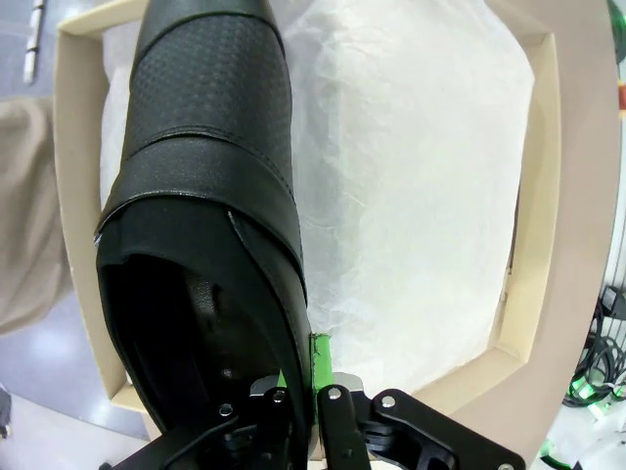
The depth of the point at (578, 137) is 10 inches.
The distance between the lens and the point at (569, 152) is 10 inches.
In this image, the depth of the point at (519, 26) is roughly 8 inches.
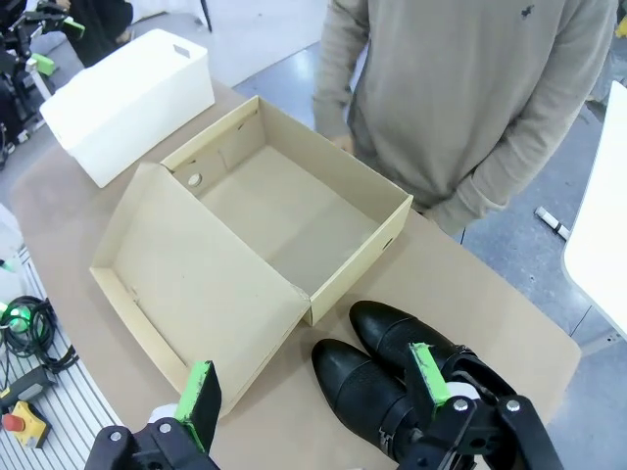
The depth of the point at (610, 302) is 20 inches.
The distance between the lens and the point at (310, 200) is 25 inches.
In this image, the depth of the point at (117, 126) is roughly 23 inches.
